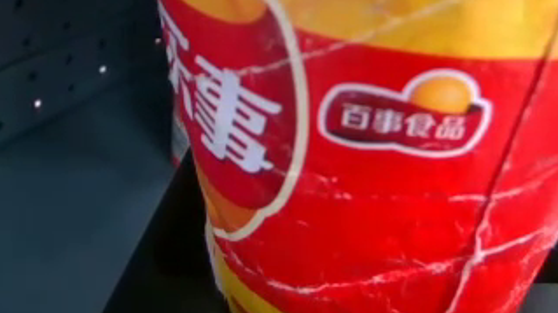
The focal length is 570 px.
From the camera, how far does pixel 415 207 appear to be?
2.09 inches

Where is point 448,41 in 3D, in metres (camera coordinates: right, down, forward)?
(0.013, -0.009, 0.042)

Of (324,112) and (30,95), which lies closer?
(324,112)

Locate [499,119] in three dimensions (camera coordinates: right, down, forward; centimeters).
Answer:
(1.8, -0.3, 4.6)

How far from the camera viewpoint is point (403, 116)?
0.153 feet

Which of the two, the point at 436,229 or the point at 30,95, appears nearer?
the point at 436,229

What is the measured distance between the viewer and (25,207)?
31.9 centimetres

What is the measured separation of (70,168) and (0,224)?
50 mm

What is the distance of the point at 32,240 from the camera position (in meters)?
0.308

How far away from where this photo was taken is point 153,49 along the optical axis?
15.56 inches

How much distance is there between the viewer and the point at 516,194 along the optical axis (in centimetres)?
5.3

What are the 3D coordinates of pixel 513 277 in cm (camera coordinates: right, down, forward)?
(2.5, 1.3, 6.2)

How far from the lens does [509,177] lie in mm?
51

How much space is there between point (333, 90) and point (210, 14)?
12 millimetres

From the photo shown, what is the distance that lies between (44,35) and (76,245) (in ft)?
0.376

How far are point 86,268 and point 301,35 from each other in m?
0.287

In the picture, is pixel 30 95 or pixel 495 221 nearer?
pixel 495 221

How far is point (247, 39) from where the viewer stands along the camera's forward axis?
47 millimetres

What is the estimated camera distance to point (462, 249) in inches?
2.24
